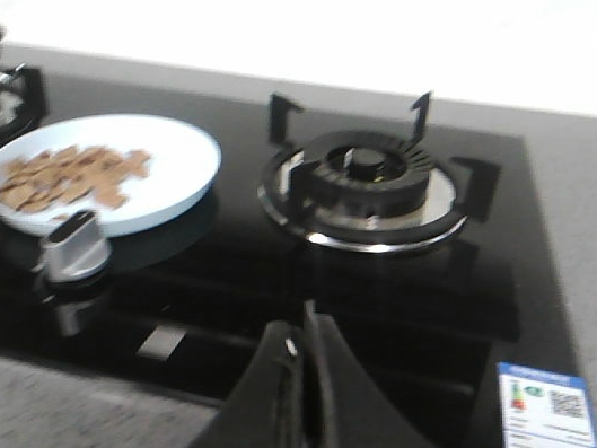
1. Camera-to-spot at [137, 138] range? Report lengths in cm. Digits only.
52.6
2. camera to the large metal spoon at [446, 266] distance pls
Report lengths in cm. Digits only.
Not in view.
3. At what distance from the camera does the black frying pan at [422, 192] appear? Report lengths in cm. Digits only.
Black frying pan not visible.
